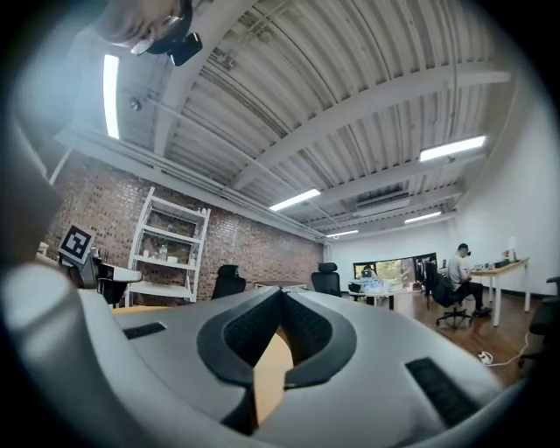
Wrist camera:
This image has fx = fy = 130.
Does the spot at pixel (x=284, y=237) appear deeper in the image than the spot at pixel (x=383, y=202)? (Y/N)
Y

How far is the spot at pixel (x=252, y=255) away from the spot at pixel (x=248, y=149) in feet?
7.8 ft

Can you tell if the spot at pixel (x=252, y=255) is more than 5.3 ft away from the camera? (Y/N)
Y

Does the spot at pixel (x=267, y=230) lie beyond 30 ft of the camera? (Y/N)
N

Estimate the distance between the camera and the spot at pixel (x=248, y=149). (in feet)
6.5 ft

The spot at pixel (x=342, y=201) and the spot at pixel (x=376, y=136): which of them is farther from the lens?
The spot at pixel (x=342, y=201)

